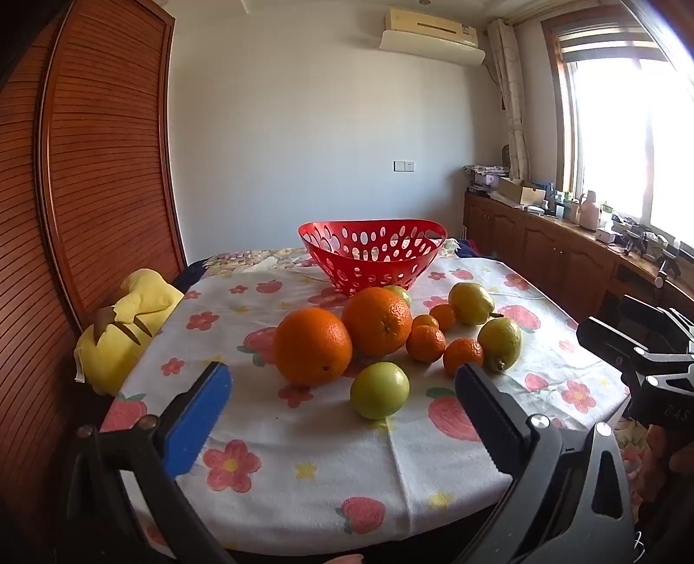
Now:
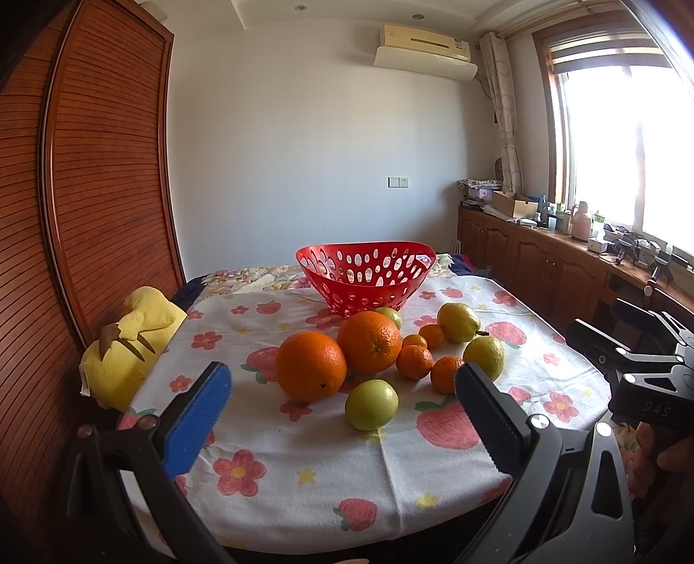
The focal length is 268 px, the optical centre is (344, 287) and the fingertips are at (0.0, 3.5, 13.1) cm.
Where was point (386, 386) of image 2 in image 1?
[396, 369]
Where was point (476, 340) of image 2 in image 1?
[490, 322]
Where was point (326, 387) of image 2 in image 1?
[330, 370]
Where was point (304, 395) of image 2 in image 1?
[305, 378]
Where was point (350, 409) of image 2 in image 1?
[356, 395]
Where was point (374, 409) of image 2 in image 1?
[382, 396]
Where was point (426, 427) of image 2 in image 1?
[439, 416]
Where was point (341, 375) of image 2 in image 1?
[346, 356]
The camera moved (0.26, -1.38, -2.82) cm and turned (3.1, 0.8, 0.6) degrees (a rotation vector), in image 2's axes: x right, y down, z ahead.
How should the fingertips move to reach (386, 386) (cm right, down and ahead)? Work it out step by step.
In image 1: (396, 369)
Lens distortion: small
Without the rotation = (396, 369) rotated by (-3.1, -0.8, -0.6) degrees = (394, 384)
Parallax in x = 394 - 386 = 8 px, too small to triangulate
Depth by eye ≈ 25.3 cm
Right of the camera ≈ 4.2 cm
Down from the camera ≈ 9.9 cm
Offset = (right, down, depth) - fingertips = (4.2, 9.9, 25.3) - (0.0, 3.5, 13.1) = (4.2, 6.4, 12.2) cm
Between the fingers? no
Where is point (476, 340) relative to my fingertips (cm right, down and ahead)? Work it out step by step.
In image 1: (490, 322)
Lens distortion: too large to triangulate
Depth by eye ≈ 30.7 cm
Right of the camera ≈ 16.8 cm
Down from the camera ≈ 6.7 cm
Offset = (right, down, depth) - fingertips = (16.8, 6.7, 30.7) - (0.0, 3.5, 13.1) = (16.8, 3.2, 17.6) cm
Between the fingers? no
